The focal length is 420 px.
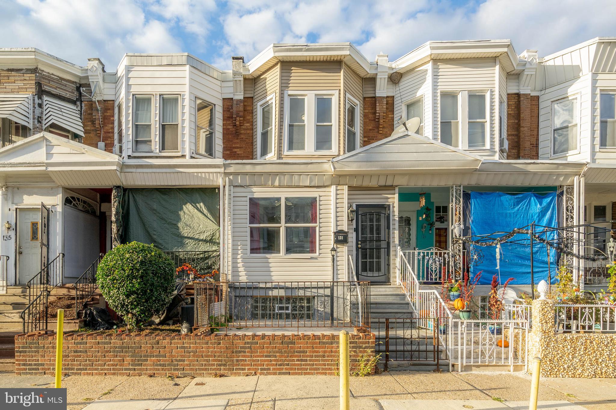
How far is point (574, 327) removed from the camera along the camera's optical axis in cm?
785

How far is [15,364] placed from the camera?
764cm

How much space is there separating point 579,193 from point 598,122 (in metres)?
2.42

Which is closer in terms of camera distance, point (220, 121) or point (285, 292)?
point (285, 292)

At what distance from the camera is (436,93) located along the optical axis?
40.5 feet

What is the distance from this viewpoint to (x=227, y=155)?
13.0m

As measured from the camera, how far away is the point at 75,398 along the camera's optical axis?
20.6ft

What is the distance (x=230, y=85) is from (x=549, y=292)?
10.5m

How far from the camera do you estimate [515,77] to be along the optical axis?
43.2 ft

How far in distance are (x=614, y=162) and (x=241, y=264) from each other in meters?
10.9

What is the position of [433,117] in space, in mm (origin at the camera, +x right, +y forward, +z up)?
(3723, 12312, 2598)

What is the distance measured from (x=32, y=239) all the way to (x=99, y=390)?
21.8 ft

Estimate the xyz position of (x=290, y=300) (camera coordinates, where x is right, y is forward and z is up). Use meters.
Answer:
(-0.39, 9.36, -2.15)

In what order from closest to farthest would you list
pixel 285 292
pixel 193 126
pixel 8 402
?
pixel 8 402
pixel 285 292
pixel 193 126

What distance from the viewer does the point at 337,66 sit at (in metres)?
12.1

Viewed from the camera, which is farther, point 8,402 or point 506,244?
point 506,244

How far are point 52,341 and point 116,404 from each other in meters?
2.41

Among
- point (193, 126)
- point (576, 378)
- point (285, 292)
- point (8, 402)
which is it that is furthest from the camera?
point (193, 126)

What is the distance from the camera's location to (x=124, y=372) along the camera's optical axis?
7367 millimetres

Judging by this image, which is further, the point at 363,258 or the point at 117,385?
the point at 363,258

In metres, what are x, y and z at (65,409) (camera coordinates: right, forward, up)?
(-3.39, 5.81, -2.86)

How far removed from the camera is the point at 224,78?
13.0 meters

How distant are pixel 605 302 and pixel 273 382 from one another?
7.13 meters
